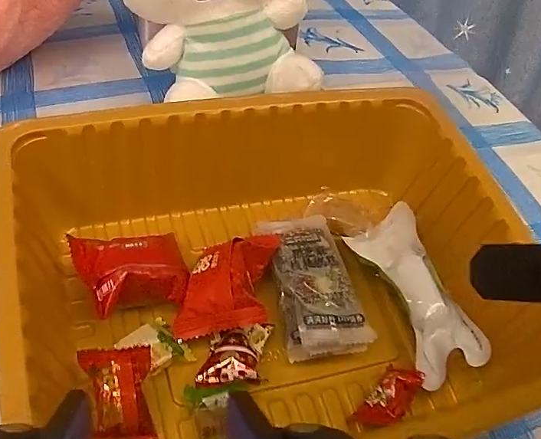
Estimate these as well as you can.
How far is the spot at x=93, y=262 from me, looking through this camera? A rough figure will do. Answer in a sentence.
From the viewpoint of this photo, the spot at x=93, y=262 is 274 mm away.

Is the gap between the camera and the spot at x=113, y=379 smaller than 100 mm?
no

Give me the depth of the spot at x=372, y=240. A rough figure will do. Answer in a sentence.
The distance between the camera and the spot at x=372, y=240 comes out to 333 mm.

